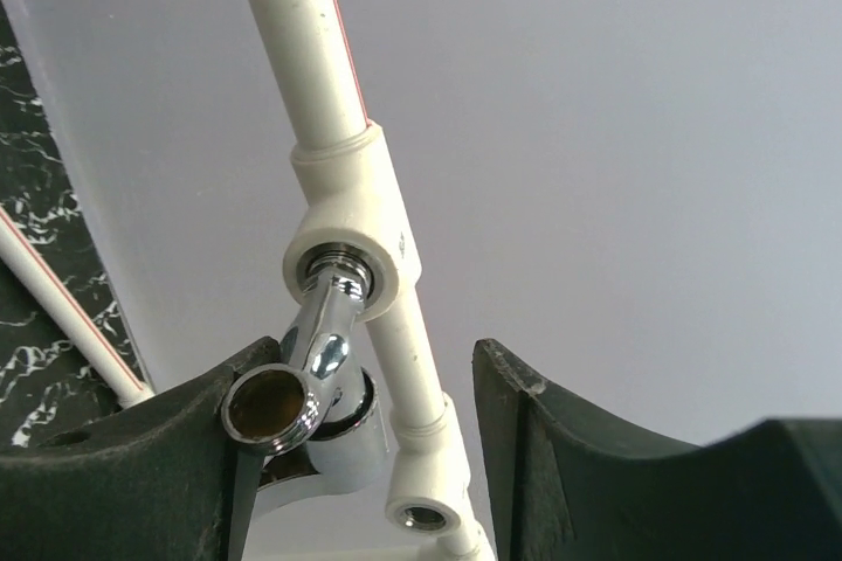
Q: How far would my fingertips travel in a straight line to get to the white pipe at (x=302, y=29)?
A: 9.5 cm.
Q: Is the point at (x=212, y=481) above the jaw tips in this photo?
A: No.
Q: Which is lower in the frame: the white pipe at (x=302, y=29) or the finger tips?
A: The finger tips.
